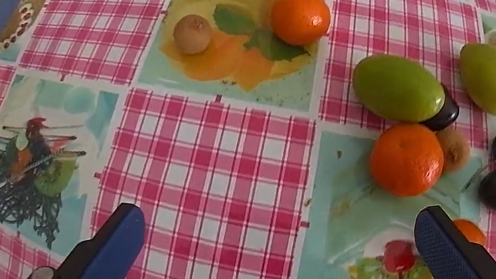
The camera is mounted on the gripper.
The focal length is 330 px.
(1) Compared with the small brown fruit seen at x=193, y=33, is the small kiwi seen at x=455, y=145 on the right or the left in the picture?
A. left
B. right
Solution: B
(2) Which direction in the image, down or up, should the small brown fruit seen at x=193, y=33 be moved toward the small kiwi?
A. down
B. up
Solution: A
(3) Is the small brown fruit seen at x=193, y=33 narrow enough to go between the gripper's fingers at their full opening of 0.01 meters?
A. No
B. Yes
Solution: A
